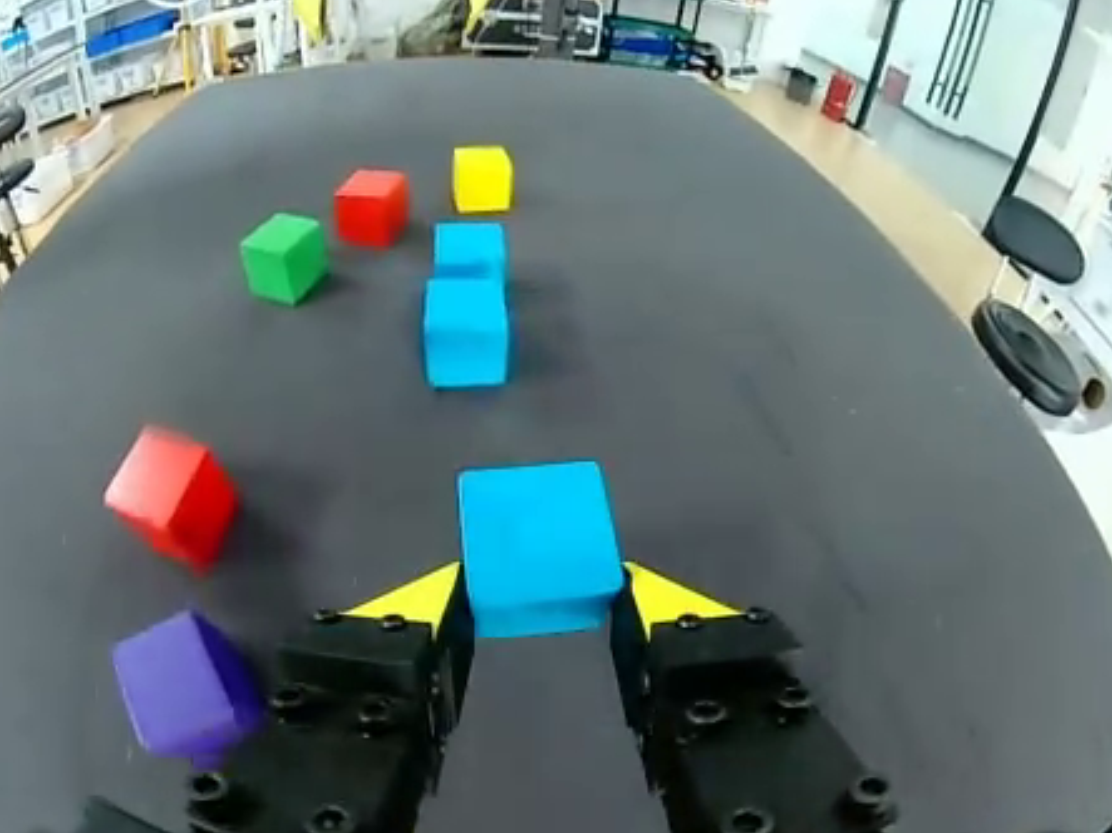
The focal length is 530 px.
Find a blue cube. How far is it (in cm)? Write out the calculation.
Position in the image: (540, 560)
Opposite edges: (462, 556), (615, 543)
Size in the image = √((615 − 462)² + (556 − 543)²) = 154 px
True size ≈ 2.8 cm
Distance = focal length × true size ÷ size in the image = 530 × 2.8 ÷ 154 = 9.6 cm
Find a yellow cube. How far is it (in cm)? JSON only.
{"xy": [480, 164], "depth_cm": 28.4}
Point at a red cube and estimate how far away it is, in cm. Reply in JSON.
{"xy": [375, 196], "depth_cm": 24.7}
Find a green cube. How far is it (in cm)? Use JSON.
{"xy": [284, 252], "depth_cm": 20.8}
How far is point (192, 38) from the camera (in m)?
2.473
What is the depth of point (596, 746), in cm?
11.8
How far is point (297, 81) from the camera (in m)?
0.481
